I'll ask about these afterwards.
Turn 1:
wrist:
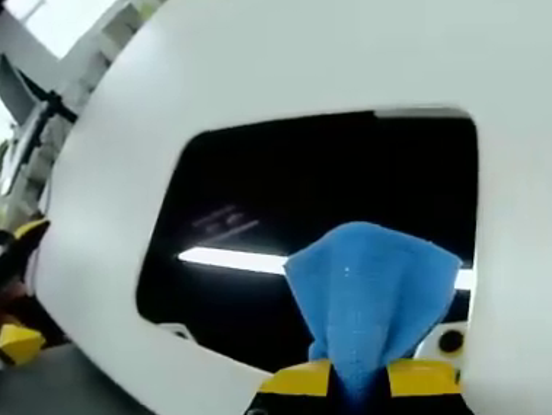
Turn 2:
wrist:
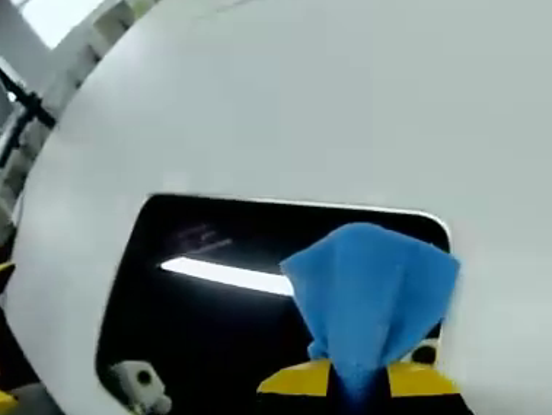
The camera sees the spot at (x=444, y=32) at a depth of 20 cm.
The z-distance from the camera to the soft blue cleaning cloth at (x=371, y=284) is 10 cm.
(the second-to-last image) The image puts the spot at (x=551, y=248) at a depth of 10 cm.
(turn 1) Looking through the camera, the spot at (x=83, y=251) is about 33 cm away.
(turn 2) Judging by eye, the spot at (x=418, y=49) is 20 cm from the camera.
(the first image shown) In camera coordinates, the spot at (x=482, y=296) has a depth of 11 cm.
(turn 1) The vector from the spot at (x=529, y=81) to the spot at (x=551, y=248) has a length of 11 cm.
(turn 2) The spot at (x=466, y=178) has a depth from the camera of 14 cm.
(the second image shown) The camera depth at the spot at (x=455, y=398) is 6 cm.
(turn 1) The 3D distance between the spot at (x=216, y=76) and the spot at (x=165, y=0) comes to 379 cm.
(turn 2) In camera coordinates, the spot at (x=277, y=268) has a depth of 16 cm.
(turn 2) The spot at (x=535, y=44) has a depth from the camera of 16 cm.
